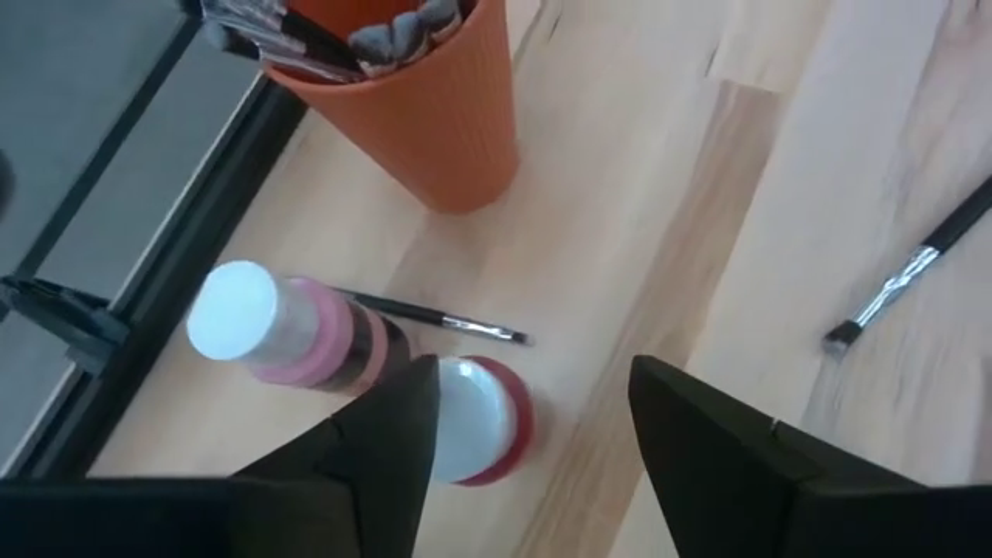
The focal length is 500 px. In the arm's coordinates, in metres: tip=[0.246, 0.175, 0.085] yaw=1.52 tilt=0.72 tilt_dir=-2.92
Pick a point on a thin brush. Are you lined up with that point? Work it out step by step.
Thin brush: pixel (839, 340)
Where the gripper would land if it went straight down: (585, 412)
Gap right in the image ≈ 0.095 m
Gap up in the image ≈ 0.023 m
Image right, in the arm's axes = (cos(yaw), sin(yaw)) = (cos(1.52), sin(1.52)) = (0.051, 0.999)
Image up, in the arm's axes = (-sin(yaw), cos(yaw)) = (-0.999, 0.051)
Move = gap right * image right + gap up * image up = 0.095 * (0.051, 0.999) + 0.023 * (-0.999, 0.051) = (-0.018, 0.096) m
Goal = tip + move = (0.246, 0.175) + (-0.018, 0.096) = (0.228, 0.271) m
Distance to move = sqrt((-0.018)^2 + 0.096^2) = 0.098 m
Lined up (within 0.02 m)? 0.098 >= 0.02, so no
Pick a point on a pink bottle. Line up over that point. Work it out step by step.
Pink bottle: pixel (273, 323)
Where the gripper would land if it went straight down: (585, 412)
Gap right in the image ≈ -0.068 m
Gap up in the image ≈ 0.015 m
Image right, in the arm's axes = (cos(yaw), sin(yaw)) = (cos(1.52), sin(1.52)) = (0.051, 0.999)
Image up, in the arm's axes = (-sin(yaw), cos(yaw)) = (-0.999, 0.051)
Move = gap right * image right + gap up * image up = -0.068 * (0.051, 0.999) + 0.015 * (-0.999, 0.051) = (-0.018, -0.067) m
Goal = tip + move = (0.246, 0.175) + (-0.018, -0.067) = (0.228, 0.108) m
Distance to move = sqrt((-0.018)^2 + (-0.067)^2) = 0.069 m
Lined up to begin with (within 0.02 m)? 0.069 >= 0.02, so no
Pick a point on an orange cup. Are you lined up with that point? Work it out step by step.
Orange cup: pixel (425, 117)
Where the gripper would land if it went straight down: (585, 412)
Gap right in the image ≈ -0.036 m
Gap up in the image ≈ 0.081 m
Image right, in the arm's axes = (cos(yaw), sin(yaw)) = (cos(1.52), sin(1.52)) = (0.051, 0.999)
Image up, in the arm's axes = (-sin(yaw), cos(yaw)) = (-0.999, 0.051)
Move = gap right * image right + gap up * image up = -0.036 * (0.051, 0.999) + 0.081 * (-0.999, 0.051) = (-0.083, -0.032) m
Goal = tip + move = (0.246, 0.175) + (-0.083, -0.032) = (0.163, 0.143) m
Distance to move = sqrt((-0.083)^2 + (-0.032)^2) = 0.089 m
Lined up (within 0.02 m)? 0.089 >= 0.02, so no
